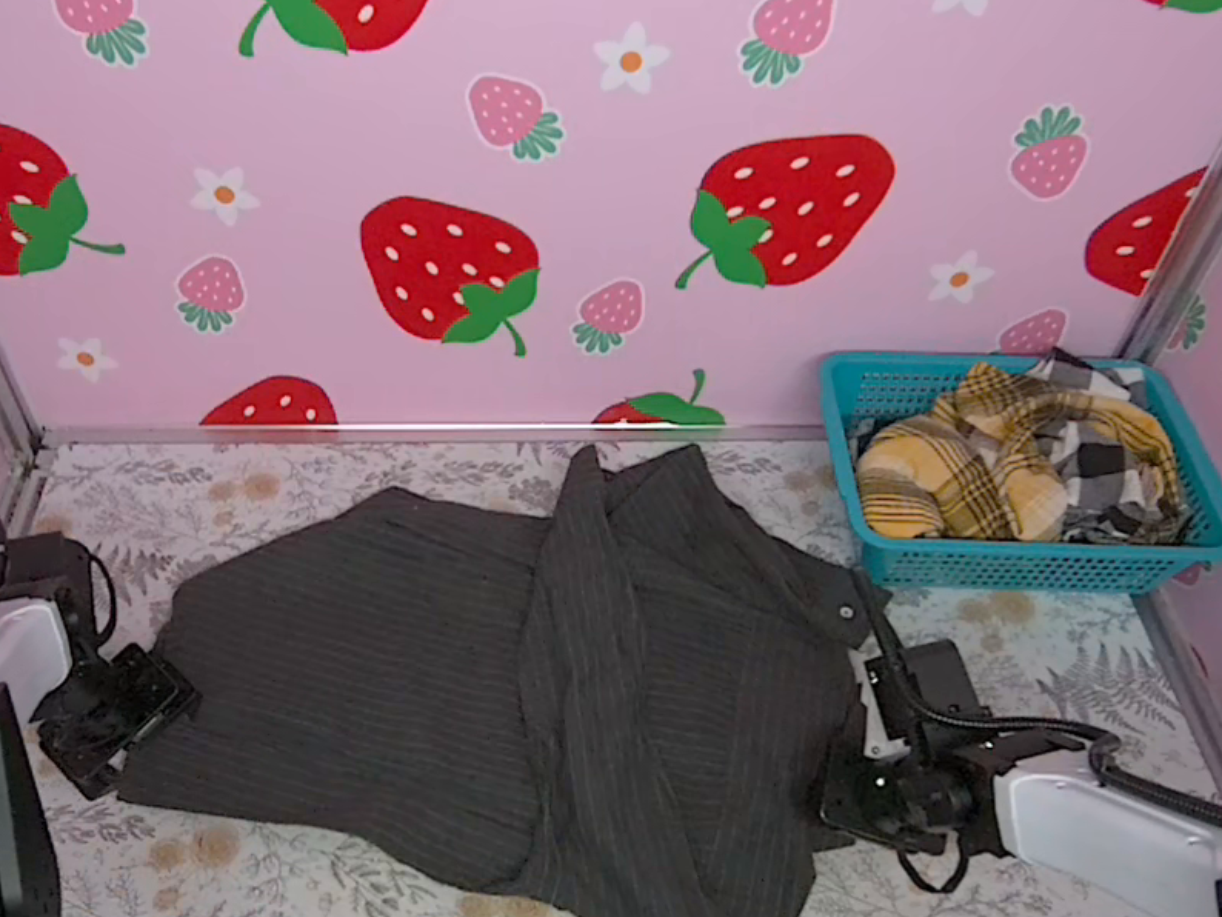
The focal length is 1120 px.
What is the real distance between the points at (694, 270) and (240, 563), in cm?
53.9
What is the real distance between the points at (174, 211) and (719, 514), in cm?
59.4
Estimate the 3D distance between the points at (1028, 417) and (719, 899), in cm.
57.6
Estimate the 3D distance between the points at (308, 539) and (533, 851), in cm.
39.7
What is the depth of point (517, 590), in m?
1.089
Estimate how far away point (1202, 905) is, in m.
0.515
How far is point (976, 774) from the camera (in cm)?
66.7
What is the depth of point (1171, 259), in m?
1.093
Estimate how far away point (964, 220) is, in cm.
108.4
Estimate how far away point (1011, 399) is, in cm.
114.2
